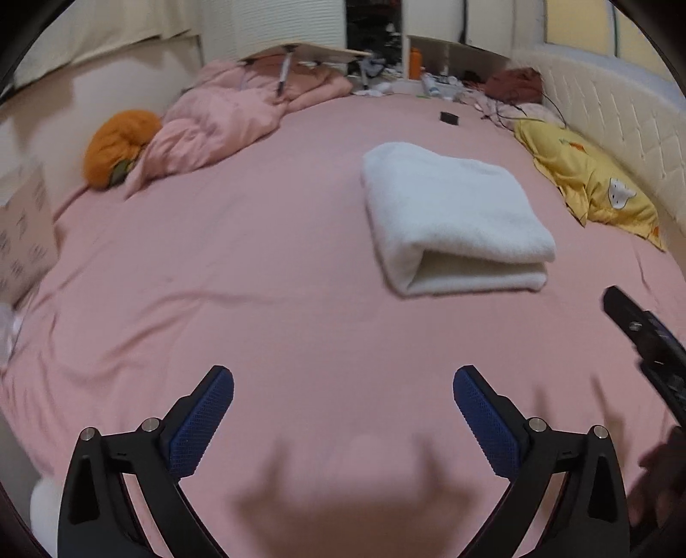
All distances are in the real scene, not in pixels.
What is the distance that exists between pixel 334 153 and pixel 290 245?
32.0 cm

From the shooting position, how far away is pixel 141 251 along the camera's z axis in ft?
1.125

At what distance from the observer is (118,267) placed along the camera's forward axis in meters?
0.322

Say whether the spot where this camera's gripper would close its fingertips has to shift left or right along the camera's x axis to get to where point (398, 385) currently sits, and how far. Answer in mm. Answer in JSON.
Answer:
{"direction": "right", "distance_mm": 48}

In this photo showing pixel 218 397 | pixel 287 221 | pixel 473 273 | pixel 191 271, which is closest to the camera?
pixel 218 397

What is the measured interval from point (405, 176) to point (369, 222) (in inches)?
3.31

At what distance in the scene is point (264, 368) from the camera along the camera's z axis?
0.225 metres

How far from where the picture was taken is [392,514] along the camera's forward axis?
141mm

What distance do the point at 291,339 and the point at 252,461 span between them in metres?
0.118

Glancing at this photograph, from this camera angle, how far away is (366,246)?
1.063 feet

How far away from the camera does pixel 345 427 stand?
19.0 cm

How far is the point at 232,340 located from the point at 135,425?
141 millimetres

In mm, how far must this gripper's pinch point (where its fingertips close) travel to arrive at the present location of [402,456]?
109

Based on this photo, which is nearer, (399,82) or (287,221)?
(287,221)

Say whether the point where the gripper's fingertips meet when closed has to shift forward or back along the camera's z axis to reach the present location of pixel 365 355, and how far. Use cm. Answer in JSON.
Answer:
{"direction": "forward", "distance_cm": 10.1}

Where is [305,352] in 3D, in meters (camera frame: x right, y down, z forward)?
(-0.034, 0.054, 0.235)

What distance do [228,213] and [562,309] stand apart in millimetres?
506

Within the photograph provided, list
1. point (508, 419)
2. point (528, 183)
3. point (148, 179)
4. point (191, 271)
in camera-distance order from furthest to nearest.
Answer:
point (148, 179) → point (528, 183) → point (191, 271) → point (508, 419)

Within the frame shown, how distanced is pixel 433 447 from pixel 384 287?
0.168 m

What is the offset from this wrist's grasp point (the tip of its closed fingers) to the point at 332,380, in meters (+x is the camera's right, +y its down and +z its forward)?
(-0.008, 0.040, 0.087)

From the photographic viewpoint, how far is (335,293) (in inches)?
10.96

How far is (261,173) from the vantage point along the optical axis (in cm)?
48.1

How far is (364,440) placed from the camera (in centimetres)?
18.3

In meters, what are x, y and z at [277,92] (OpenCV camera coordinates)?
(-0.240, -0.738, 0.754)

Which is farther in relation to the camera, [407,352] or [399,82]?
[399,82]

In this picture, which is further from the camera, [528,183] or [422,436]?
[528,183]

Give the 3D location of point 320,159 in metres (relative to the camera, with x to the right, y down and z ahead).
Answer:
(-0.047, -0.282, 0.508)
